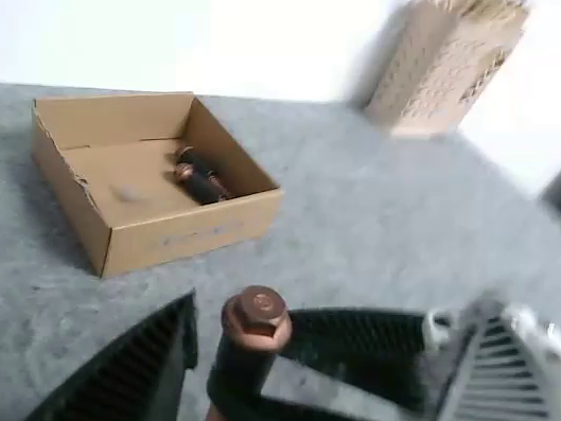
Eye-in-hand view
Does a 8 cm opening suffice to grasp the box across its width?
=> No.
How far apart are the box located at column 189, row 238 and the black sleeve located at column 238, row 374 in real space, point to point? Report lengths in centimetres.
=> 23 cm.
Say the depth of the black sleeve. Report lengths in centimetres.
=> 12 cm.
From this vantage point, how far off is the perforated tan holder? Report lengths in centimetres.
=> 60 cm.
